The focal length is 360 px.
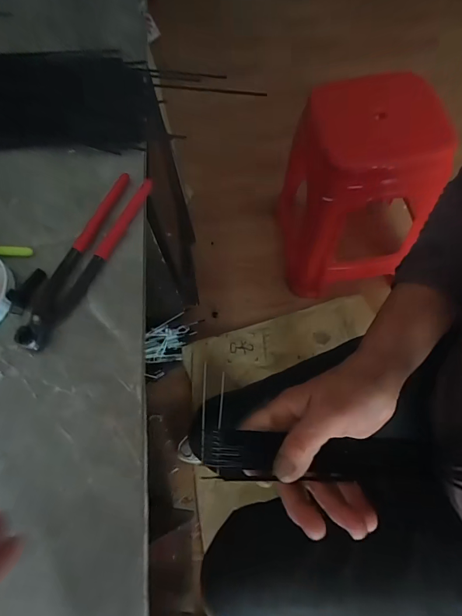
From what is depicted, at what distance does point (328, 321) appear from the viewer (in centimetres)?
114.1

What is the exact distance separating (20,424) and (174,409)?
79.3 centimetres

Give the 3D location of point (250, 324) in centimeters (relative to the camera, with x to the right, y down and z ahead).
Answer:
(6.5, 5.6, 121.0)

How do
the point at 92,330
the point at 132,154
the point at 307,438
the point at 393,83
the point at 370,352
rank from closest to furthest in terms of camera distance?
the point at 307,438 < the point at 370,352 < the point at 92,330 < the point at 132,154 < the point at 393,83

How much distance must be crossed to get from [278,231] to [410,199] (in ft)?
1.781

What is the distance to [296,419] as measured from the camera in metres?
0.269

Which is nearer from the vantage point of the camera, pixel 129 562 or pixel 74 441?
pixel 129 562

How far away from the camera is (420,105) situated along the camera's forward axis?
3.347 ft

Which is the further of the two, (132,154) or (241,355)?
(241,355)

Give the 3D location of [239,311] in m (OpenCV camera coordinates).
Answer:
(0.028, 0.011, 1.214)

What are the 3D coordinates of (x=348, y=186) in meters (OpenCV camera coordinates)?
(0.272, -0.281, 0.837)

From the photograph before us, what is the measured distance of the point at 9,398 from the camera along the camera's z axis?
0.299m

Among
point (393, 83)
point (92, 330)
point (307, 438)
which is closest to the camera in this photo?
point (307, 438)

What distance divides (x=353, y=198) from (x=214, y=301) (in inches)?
21.61

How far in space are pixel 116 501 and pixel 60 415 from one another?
0.080m

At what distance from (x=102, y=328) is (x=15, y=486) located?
0.434 feet

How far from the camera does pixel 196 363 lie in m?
1.078

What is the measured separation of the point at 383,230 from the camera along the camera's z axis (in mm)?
1196

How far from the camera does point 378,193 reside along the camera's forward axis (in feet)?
2.785

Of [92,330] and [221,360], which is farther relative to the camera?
[221,360]

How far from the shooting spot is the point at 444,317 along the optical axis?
29.7 centimetres

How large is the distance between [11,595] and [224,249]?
3.756 feet

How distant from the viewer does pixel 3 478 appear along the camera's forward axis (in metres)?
0.267
